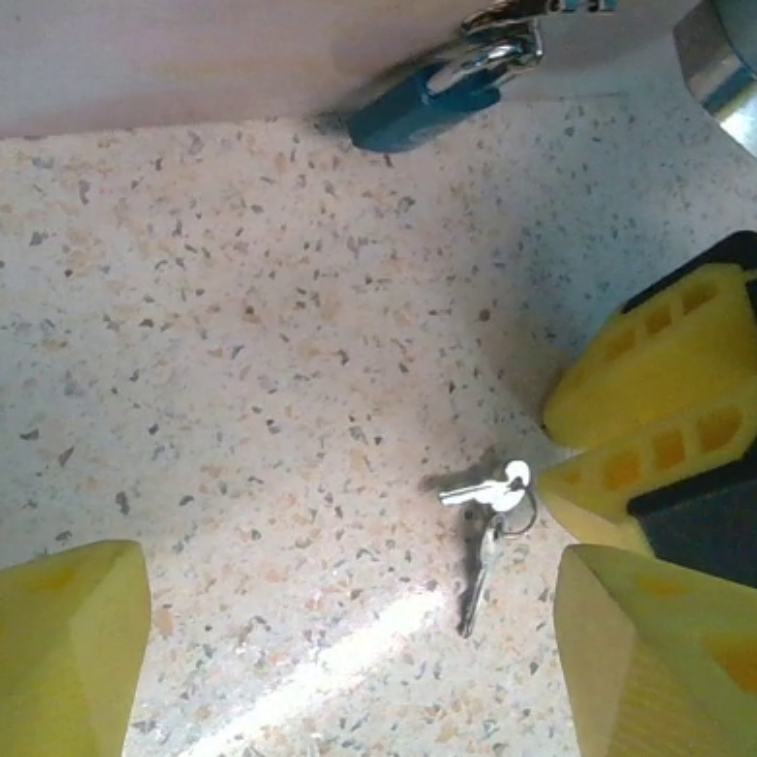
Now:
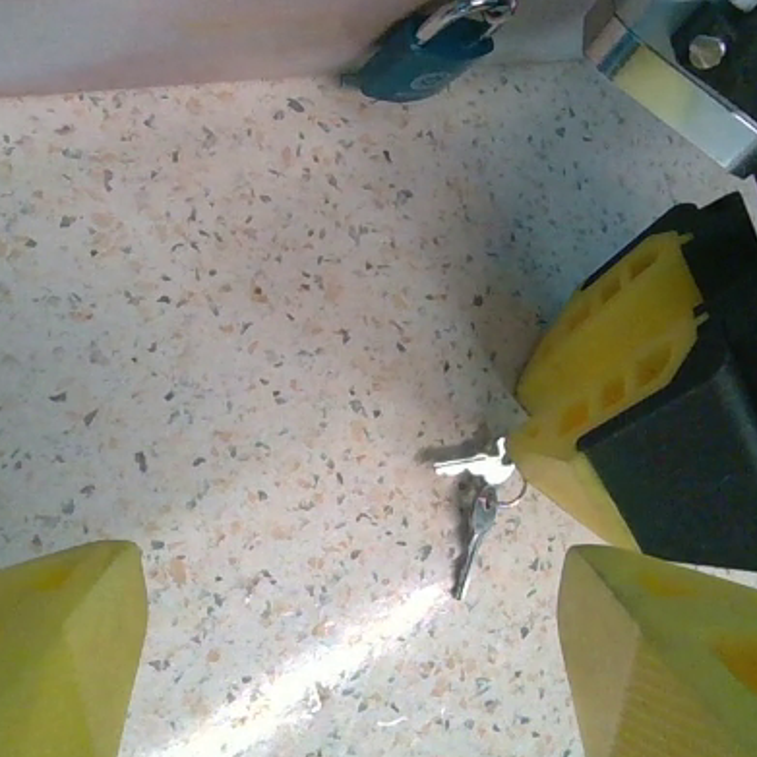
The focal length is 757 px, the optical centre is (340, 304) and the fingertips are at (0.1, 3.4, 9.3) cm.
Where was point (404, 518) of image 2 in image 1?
[407, 552]
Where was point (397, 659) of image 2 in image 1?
[401, 704]
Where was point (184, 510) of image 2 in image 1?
[170, 554]
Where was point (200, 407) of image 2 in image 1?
[187, 440]
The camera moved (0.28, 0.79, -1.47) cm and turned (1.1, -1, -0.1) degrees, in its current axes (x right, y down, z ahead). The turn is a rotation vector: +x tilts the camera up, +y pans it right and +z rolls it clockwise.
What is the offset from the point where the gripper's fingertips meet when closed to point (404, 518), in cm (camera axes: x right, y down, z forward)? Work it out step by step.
Match in image 1: (407, 552)
Lens distortion: small
With the camera's turn undone = (407, 552) rotated by (-1.1, 1, 0.1) degrees = (420, 569)
Disparity in y = 569 - 518 = 51 px
Pixels from centre = 569 - 304 = 265 px
Depth = (focal length · move down - pixels from centre · move ahead) / disparity = (757 · 0.79 - 265 · (-1.47)) / 51 = (598.03 - (-389.55)) / 51 = 987.58 / 51 = 19.4 cm
Right of the camera = (x - centre x) · depth / focal length = (404 - 340) · 19.4 / 757 = 1.6 cm
Down from the camera = (y - centre y) · depth / focal length = (518 - 304) · 19.4 / 757 = 5.5 cm
From the fingertips = (right, down, depth) - fingertips = (1.6, 5.5, 19.4) - (0.1, 3.4, 9.3) = (1.5, 2.1, 10.1) cm
Is that point where the fingertips would close? no
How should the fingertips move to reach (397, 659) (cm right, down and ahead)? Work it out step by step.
Match in image 1: (401, 704)
Lens distortion: small
With the camera's turn undone = (401, 704) rotated by (-1.1, 1, 0.1) degrees = (414, 724)
Disparity in y = 724 - 659 = 65 px
Pixels from centre = 724 - 304 = 420 px
Depth = (focal length · move down - pixels from centre · move ahead) / disparity = (757 · 0.79 - 420 · (-1.47)) / 65 = (598.03 - (-617.4)) / 65 = 1215.43 / 65 = 18.7 cm
Right of the camera = (x - centre x) · depth / focal length = (397 - 340) · 18.7 / 757 = 1.4 cm
Down from the camera = (y - centre y) · depth / focal length = (659 - 304) · 18.7 / 757 = 8.8 cm
From the fingertips = (right, down, depth) - fingertips = (1.4, 8.8, 18.7) - (0.1, 3.4, 9.3) = (1.3, 5.4, 9.4) cm
Is that point where the fingertips would close? no
